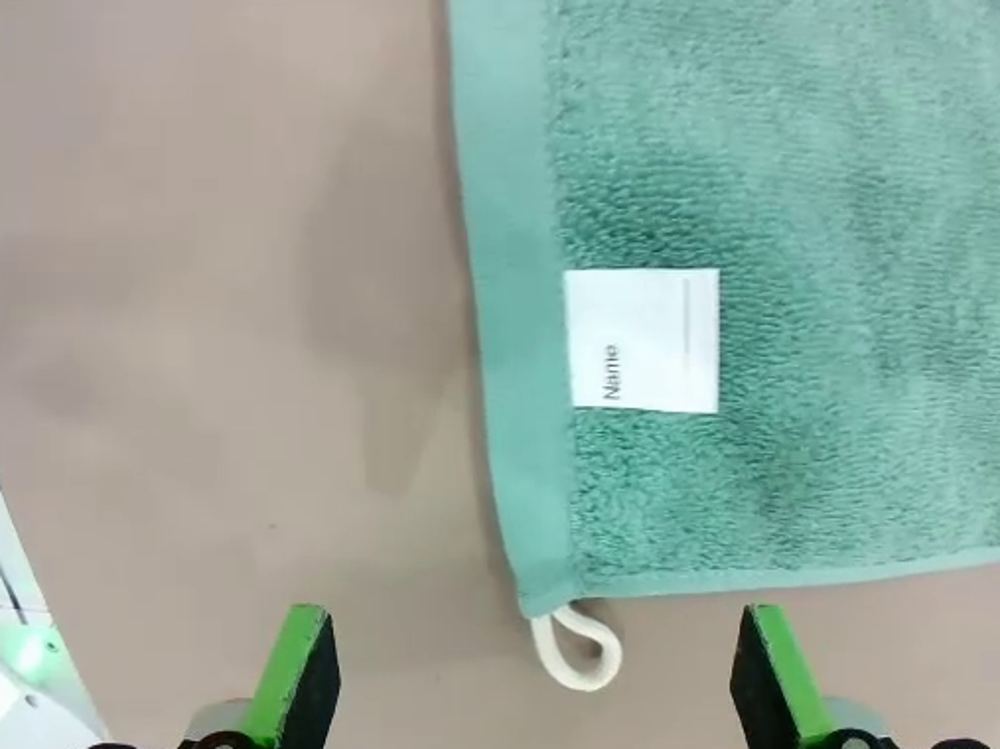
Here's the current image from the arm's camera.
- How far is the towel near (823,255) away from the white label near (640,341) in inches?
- 1.8 inches.
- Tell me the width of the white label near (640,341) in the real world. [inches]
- 1.3 inches.
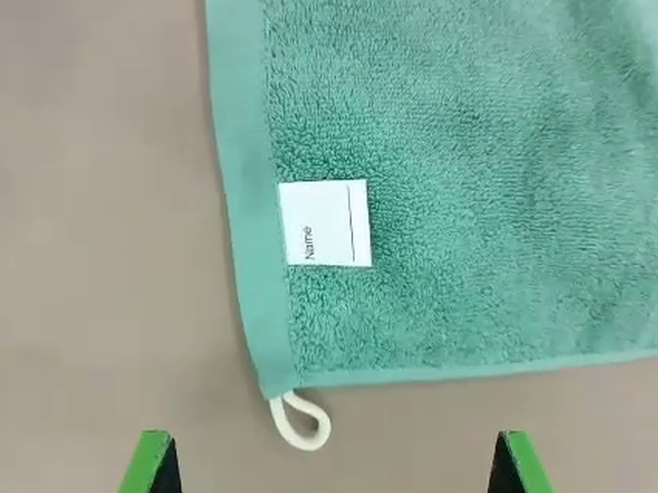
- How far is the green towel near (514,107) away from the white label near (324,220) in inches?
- 3.1 inches.
